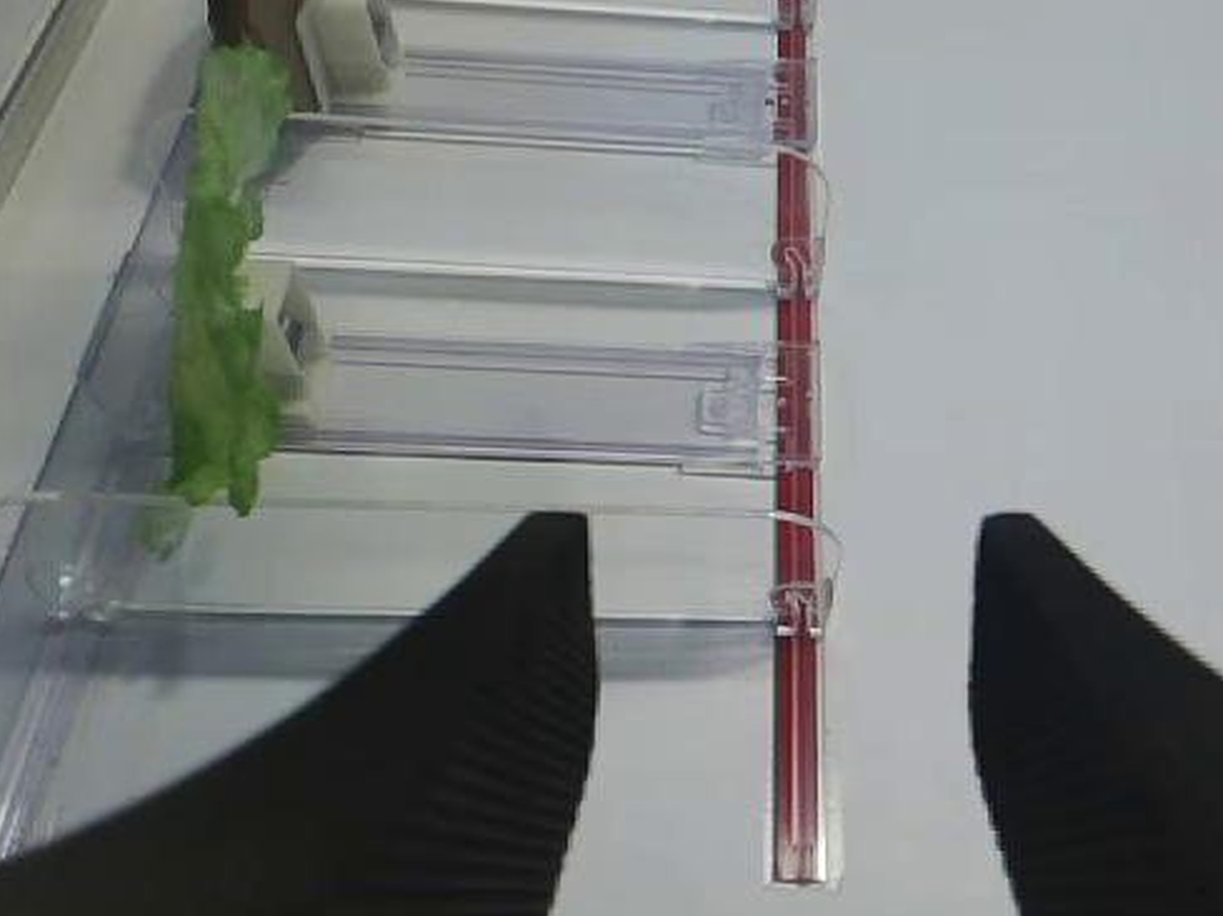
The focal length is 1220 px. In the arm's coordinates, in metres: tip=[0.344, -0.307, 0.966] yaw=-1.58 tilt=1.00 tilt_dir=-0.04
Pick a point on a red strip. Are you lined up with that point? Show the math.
Red strip: pixel (799, 737)
Where the gripper would land if it went straight down: (744, 906)
Gap right in the picture ≈ 0.012 m
Gap up in the picture ≈ 0.036 m
Picture right, in the arm's axes = (cos(yaw), sin(yaw)) = (cos(-1.58), sin(-1.58)) = (-0.009, -1.000)
Picture up, in the arm's axes = (-sin(yaw), cos(yaw)) = (1.000, -0.009)
Move = gap right × picture right + gap up × picture up = 0.012 × (-0.009, -1.000) + 0.036 × (1.000, -0.009) = (0.036, -0.012) m
Target = tip + move = (0.344, -0.307) + (0.036, -0.012) = (0.380, -0.319) m
Length of the move = √(0.036² + (-0.012)²) = 0.038 m
Lined up (within 0.02 m)? 0.038 ≥ 0.02, so no
